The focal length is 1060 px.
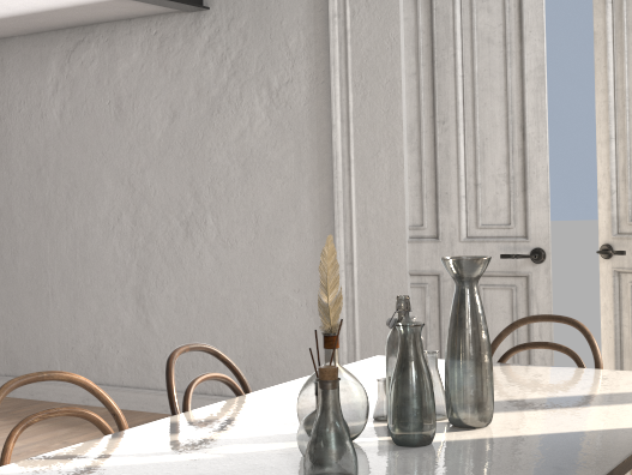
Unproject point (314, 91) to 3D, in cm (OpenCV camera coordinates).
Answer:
(-1, -82, 595)

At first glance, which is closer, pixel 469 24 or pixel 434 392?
pixel 434 392

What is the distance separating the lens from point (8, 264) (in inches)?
288

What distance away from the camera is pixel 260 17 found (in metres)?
6.12

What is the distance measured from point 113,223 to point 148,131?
25.7 inches

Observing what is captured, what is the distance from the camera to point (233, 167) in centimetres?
627

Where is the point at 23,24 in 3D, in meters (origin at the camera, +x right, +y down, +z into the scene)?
(-1.86, -1.35, 6.70)

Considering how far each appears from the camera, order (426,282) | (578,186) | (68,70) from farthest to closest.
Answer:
1. (578,186)
2. (68,70)
3. (426,282)

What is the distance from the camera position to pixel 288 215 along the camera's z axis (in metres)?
6.08

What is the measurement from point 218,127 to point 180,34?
644mm

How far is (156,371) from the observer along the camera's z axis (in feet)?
21.8

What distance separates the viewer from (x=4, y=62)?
23.8 feet

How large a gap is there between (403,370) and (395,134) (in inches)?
141

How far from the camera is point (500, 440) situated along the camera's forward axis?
2272 millimetres

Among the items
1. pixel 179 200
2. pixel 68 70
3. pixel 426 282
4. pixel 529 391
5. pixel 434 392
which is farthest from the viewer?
pixel 68 70

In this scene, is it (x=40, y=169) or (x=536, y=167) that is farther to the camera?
(x=40, y=169)

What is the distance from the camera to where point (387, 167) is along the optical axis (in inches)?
226

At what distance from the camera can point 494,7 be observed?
17.8 feet

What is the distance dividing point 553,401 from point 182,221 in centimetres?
409

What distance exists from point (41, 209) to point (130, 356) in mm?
1211

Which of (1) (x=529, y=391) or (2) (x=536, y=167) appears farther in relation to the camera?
(2) (x=536, y=167)

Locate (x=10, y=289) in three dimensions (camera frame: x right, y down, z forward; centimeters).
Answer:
(-211, 36, 731)

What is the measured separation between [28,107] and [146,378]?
202 centimetres
